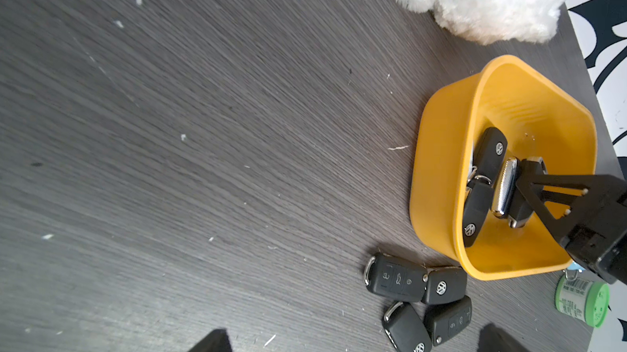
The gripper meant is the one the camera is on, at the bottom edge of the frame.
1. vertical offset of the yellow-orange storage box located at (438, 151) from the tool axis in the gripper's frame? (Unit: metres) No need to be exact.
Up 0.02 metres
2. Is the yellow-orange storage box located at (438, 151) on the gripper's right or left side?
Right
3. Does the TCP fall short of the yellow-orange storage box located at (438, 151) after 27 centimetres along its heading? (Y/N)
N
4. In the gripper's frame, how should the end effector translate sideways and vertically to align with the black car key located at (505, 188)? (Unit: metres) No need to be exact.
Right 0.17 metres, down 0.04 metres
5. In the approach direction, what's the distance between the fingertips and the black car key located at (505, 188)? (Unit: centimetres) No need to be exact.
21 centimetres
